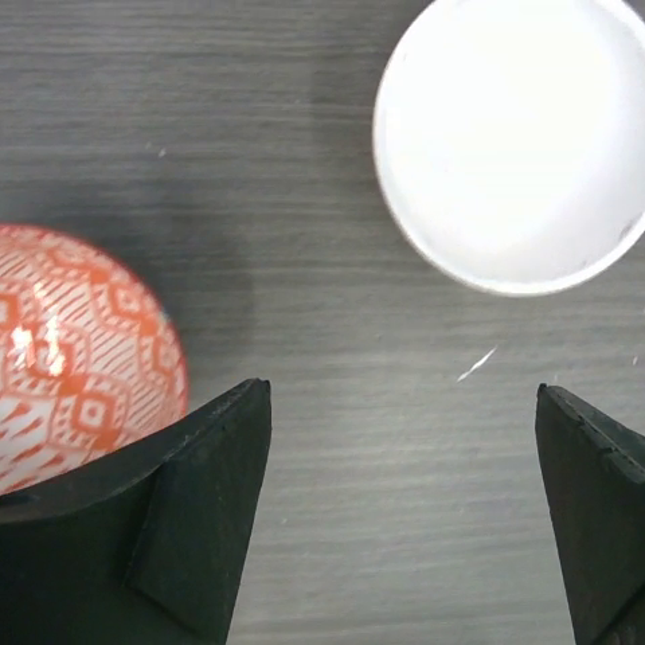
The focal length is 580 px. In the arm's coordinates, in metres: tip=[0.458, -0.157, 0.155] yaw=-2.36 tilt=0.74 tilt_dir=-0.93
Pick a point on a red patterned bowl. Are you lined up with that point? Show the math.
Red patterned bowl: pixel (18, 366)
Going straight down, the gripper lands at: (369, 323)
Gap right in the picture: about -0.136 m
Gap up in the picture: about -0.008 m
Picture right, in the arm's axes = (cos(yaw), sin(yaw)) = (cos(-2.36), sin(-2.36)) = (-0.710, -0.704)
Picture up, in the arm's axes = (-sin(yaw), cos(yaw)) = (0.704, -0.710)
Move = gap right * picture right + gap up * picture up = -0.136 * (-0.710, -0.704) + (-0.008) * (0.704, -0.710) = (0.091, 0.101) m
Target = tip + move = (0.458, -0.157) + (0.091, 0.101) = (0.549, -0.056) m
Distance to move = sqrt(0.091^2 + 0.101^2) = 0.136 m
Lined up (within 0.02 m)? 0.136 >= 0.02, so no
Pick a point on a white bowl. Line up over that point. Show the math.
White bowl: pixel (527, 131)
Going straight down, the gripper lands at: (369, 323)
Gap right in the picture: about 0.058 m
Gap up in the picture: about 0.081 m
Picture right, in the arm's axes = (cos(yaw), sin(yaw)) = (cos(-2.36), sin(-2.36)) = (-0.710, -0.704)
Picture up, in the arm's axes = (-sin(yaw), cos(yaw)) = (0.704, -0.710)
Move = gap right * picture right + gap up * picture up = 0.058 * (-0.710, -0.704) + 0.081 * (0.704, -0.710) = (0.016, -0.098) m
Target = tip + move = (0.458, -0.157) + (0.016, -0.098) = (0.474, -0.255) m
Distance to move = sqrt(0.016^2 + (-0.098)^2) = 0.099 m
Already lined up (within 0.02 m)? 0.099 >= 0.02, so no
